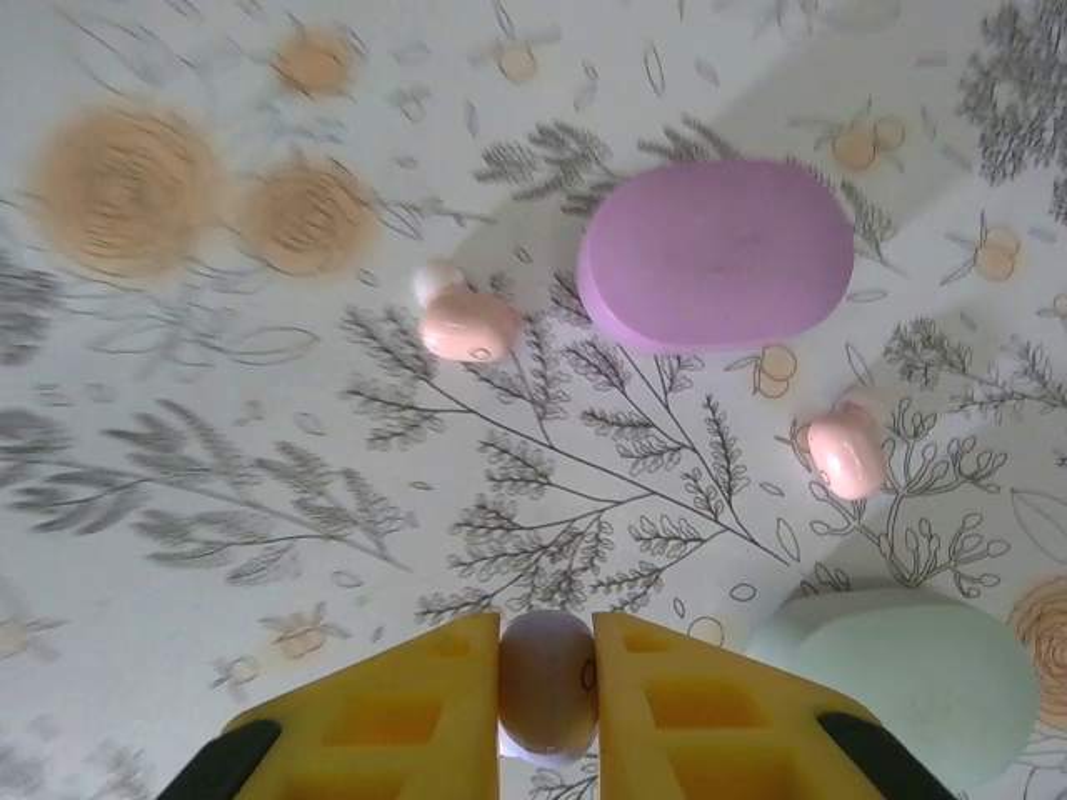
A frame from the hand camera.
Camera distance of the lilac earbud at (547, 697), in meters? Estimated at 0.084 meters.
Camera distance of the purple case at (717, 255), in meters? Estimated at 0.136 meters.
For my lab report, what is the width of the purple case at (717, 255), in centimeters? I'd estimate 4.1 centimeters.
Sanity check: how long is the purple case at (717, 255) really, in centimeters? My estimate is 6.0 centimeters.
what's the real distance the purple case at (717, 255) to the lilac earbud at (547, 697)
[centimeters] Looks like 9.3 centimeters.
